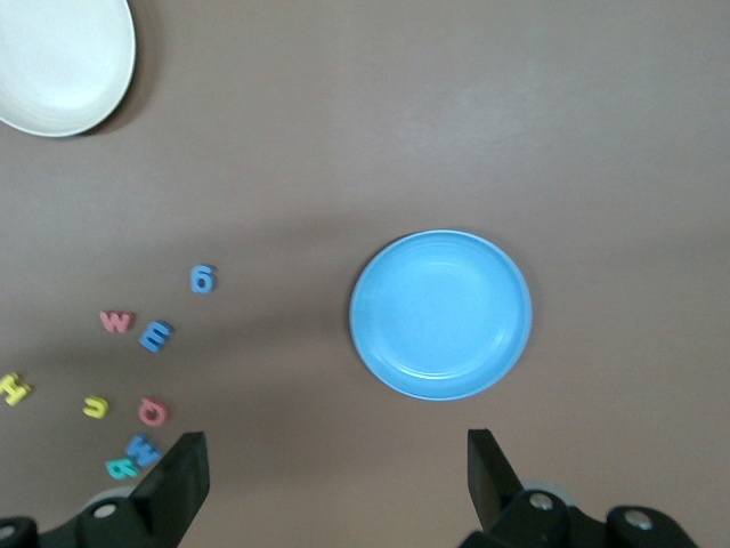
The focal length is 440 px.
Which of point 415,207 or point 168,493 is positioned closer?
point 168,493

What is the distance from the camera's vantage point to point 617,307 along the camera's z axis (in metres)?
0.502

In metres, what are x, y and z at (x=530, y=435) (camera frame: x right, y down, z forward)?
(0.201, 0.197, 0.541)

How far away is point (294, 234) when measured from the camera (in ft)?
1.643

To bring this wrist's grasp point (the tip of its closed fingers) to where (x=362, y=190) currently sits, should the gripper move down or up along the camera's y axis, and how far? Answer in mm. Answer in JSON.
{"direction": "up", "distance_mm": 154}

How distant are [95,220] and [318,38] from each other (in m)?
0.327

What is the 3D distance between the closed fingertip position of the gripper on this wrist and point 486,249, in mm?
356

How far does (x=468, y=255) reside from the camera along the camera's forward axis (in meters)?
0.491

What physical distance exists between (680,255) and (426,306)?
28.7 cm

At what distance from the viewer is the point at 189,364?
54.2 centimetres

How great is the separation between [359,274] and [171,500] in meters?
0.394

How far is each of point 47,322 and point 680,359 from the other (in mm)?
762

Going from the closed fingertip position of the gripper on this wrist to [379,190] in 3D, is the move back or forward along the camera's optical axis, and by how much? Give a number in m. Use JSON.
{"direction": "forward", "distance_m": 0.323}

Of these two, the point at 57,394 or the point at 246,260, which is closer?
the point at 246,260

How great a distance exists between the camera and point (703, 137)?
459mm

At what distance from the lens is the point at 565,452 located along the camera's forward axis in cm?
54.4

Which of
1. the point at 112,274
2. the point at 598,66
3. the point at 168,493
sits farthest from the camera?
the point at 112,274

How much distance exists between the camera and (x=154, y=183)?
496 mm

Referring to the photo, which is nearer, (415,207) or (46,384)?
(415,207)

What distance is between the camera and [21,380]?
55.7 centimetres

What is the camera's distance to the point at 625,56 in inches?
17.56

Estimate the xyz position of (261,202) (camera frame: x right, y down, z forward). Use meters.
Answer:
(-0.119, -0.082, 0.495)

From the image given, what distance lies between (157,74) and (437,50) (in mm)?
298

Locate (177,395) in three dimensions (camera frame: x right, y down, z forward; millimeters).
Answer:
(-239, 150, 551)

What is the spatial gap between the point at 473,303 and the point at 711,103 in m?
0.318

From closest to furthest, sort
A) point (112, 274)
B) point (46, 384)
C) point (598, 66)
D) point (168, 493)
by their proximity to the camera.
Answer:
point (168, 493) < point (598, 66) < point (112, 274) < point (46, 384)

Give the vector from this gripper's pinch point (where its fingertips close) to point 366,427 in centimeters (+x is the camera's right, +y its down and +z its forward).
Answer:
(1.0, 12.9, 38.5)
